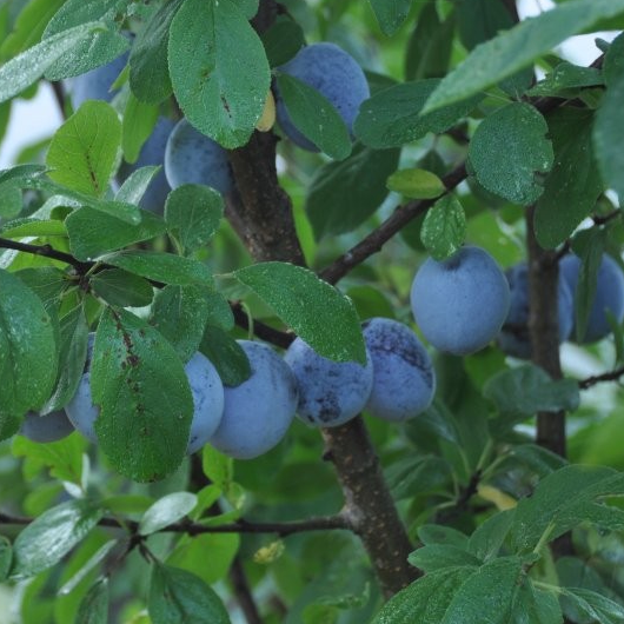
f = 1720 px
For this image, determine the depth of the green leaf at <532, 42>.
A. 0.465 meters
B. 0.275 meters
A
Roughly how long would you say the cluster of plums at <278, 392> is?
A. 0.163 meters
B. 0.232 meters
A
